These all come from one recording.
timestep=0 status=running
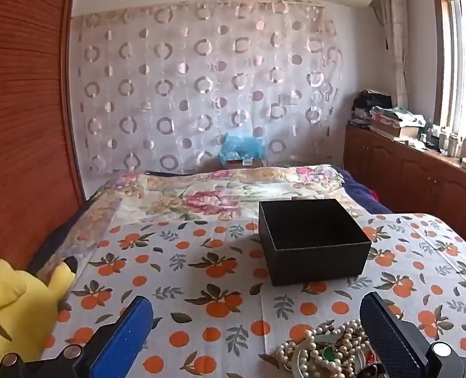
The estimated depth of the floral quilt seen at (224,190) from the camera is 4.4 ft.
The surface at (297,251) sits 0.9 ft from the camera.
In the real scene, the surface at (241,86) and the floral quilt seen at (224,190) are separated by 3.6 ft, point to point.
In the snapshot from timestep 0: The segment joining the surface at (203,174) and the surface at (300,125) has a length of 3.6 ft.
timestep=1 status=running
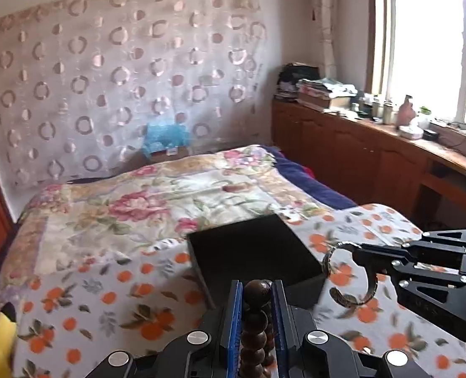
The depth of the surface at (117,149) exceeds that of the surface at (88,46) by 1.4 ft.
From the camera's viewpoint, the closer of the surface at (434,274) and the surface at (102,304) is the surface at (434,274).
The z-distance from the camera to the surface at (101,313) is 0.9 ft.
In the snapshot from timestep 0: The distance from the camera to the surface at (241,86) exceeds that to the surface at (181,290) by 5.7 ft.
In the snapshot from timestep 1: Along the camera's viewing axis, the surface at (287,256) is 1.1 ft out.
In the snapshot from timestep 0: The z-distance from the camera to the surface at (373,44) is 6.3 ft.
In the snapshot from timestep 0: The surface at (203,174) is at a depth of 5.0 ft.
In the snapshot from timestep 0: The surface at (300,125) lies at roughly 7.1 ft from the camera.
